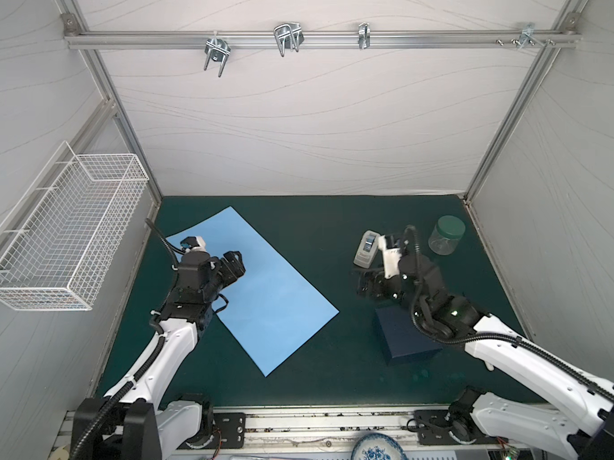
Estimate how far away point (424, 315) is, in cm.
58.3
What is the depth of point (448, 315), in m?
0.564
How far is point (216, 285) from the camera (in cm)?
73.3
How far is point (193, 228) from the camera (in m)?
1.138
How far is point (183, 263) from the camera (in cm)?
63.8
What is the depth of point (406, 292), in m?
0.604
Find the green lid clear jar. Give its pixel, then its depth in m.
(444, 238), 1.028 m
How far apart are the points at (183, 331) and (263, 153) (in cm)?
70.4
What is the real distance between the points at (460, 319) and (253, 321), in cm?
53.8
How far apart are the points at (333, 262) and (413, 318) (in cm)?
48.4
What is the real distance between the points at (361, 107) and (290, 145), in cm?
26.6
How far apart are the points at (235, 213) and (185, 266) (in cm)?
57.2
